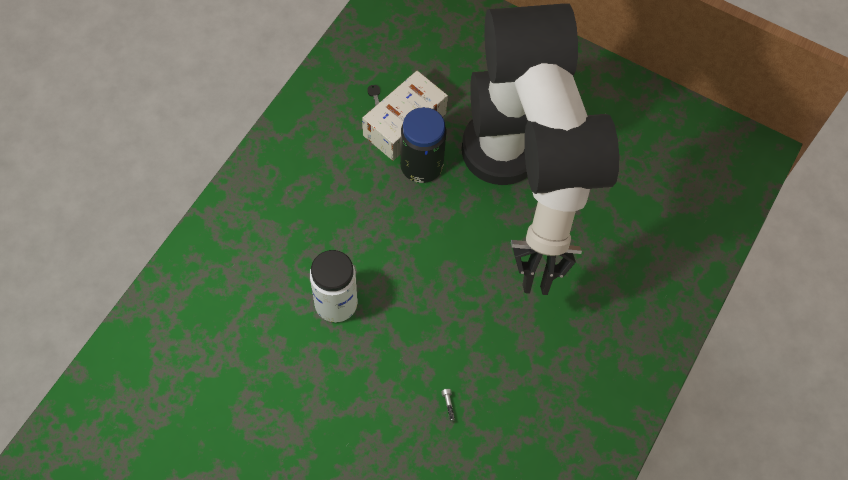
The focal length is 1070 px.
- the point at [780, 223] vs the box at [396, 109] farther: the point at [780, 223]
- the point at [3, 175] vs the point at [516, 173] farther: the point at [3, 175]
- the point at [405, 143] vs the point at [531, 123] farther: the point at [405, 143]
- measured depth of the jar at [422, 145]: 5.5 feet
